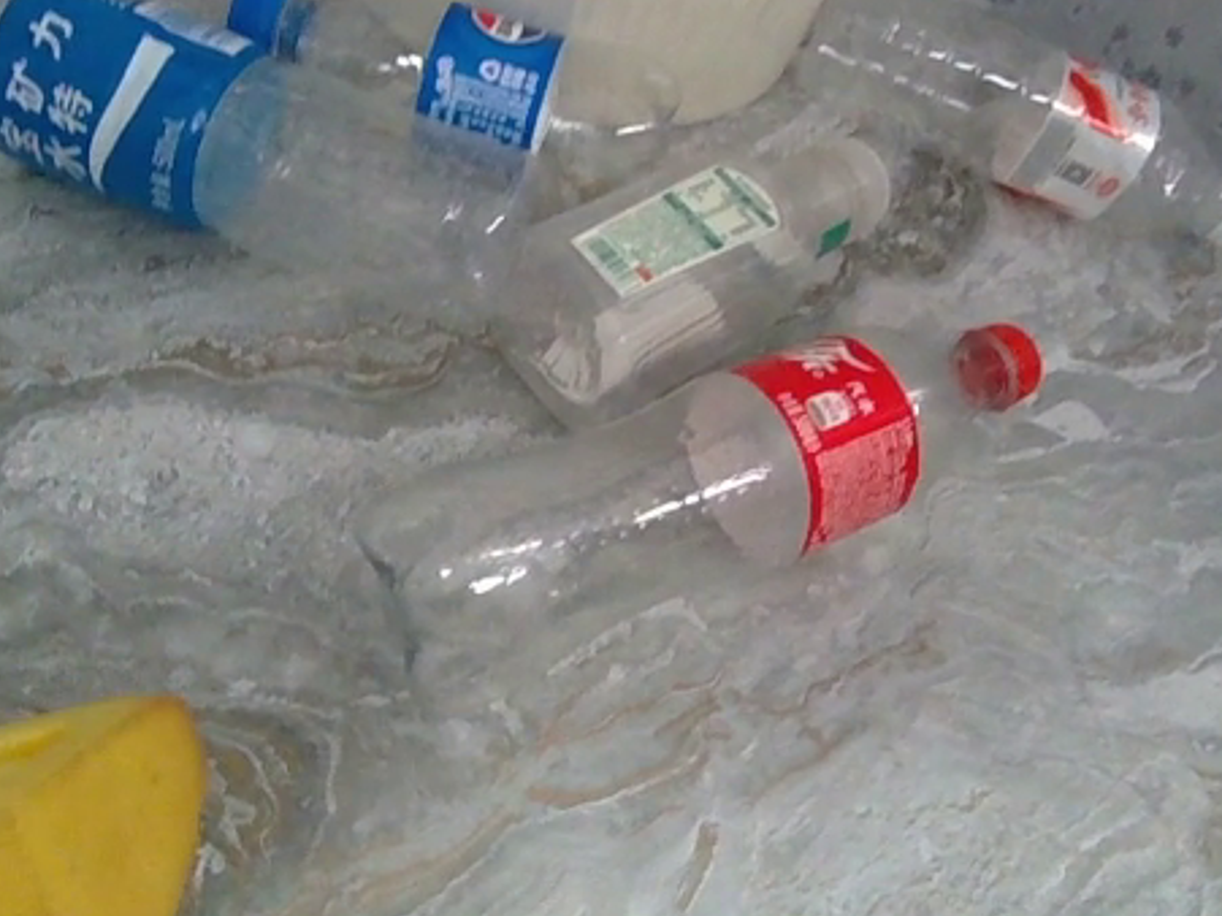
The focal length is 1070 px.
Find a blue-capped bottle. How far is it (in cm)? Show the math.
Position in the image: (575, 104)
Edge pixels: (228, 22), (663, 156)
Size in the image = √((663 − 228)² + (156 − 22)²) = 455 px
True size ≈ 16.5 cm
Distance from the camera = focal length × true size ÷ size in the image = 1070 × 16.5 ÷ 455 = 38.8 cm
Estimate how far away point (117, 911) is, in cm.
8.2
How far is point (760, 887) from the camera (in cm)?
28.7
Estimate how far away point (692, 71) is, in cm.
43.6
